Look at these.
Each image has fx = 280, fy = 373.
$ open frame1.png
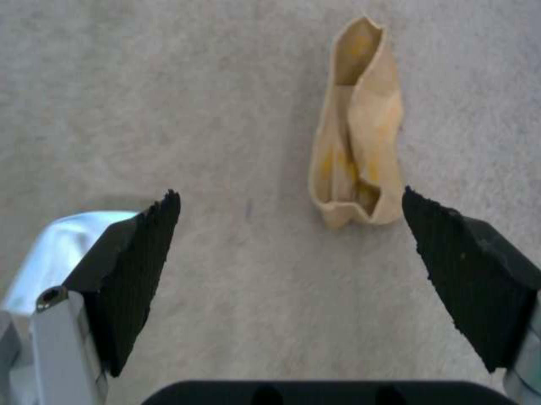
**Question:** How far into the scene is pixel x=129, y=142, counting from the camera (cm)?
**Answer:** 31.7 centimeters

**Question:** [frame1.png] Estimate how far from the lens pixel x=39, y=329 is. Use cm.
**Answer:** 6.4 centimeters

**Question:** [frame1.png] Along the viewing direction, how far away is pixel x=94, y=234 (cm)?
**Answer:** 27.8 centimeters

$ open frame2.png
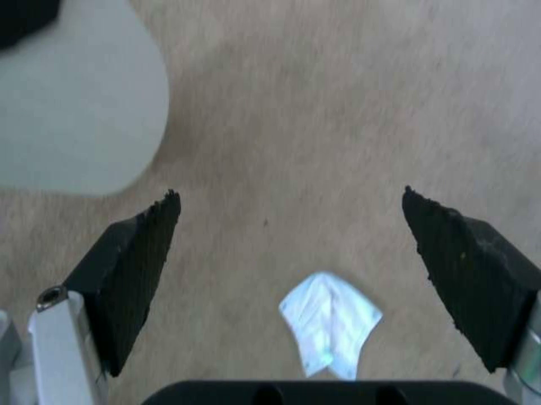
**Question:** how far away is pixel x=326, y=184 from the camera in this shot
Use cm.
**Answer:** 46.0 centimeters

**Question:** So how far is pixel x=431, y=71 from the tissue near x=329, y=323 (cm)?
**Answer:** 39.7 centimeters

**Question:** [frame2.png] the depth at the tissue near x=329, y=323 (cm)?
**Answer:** 38.4 centimeters

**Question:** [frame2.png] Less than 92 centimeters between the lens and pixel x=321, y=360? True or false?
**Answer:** true

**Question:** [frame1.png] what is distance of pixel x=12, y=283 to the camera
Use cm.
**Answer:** 28.3 centimeters

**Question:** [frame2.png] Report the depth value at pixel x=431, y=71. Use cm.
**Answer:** 50.8 centimeters

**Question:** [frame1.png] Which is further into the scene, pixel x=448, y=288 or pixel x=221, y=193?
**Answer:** pixel x=221, y=193

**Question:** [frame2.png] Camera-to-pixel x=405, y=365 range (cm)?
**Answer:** 37.4 centimeters

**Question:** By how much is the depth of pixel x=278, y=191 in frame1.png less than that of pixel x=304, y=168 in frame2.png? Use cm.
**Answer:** 16.1 centimeters

